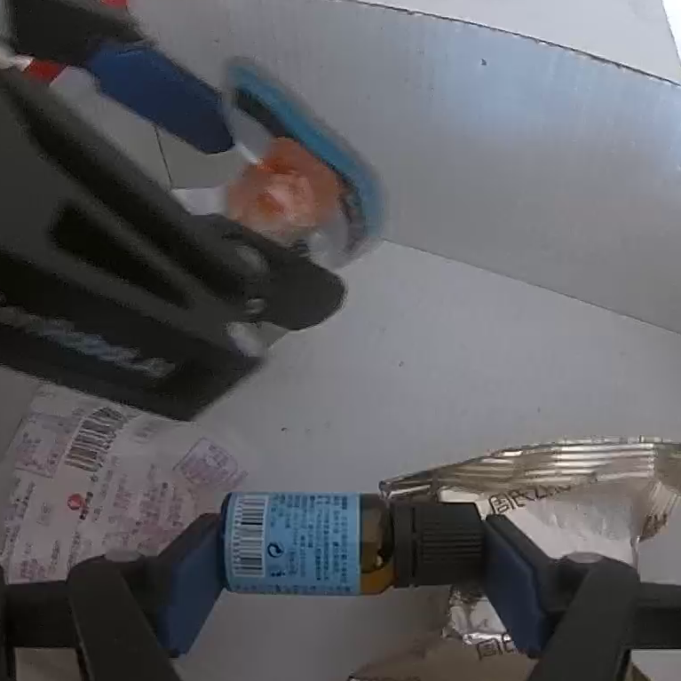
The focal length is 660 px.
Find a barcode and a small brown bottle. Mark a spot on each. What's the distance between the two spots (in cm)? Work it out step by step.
Barcode: at (94, 435), depth ≈ 17.9 cm
Small brown bottle: at (310, 544), depth ≈ 12.6 cm
Gap in the image plane ≈ 6.8 cm
Depth gap = 17.9 − 12.6 = 5.3 cm
Distance = √(gap in the image plane² + depth gap²) = √(6.8² + 5.3²) = 8.6 cm
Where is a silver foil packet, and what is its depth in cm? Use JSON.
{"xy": [567, 486], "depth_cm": 17.9}
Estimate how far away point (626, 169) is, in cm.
19.4
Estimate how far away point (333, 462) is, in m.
0.223
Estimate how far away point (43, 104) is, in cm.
8.9
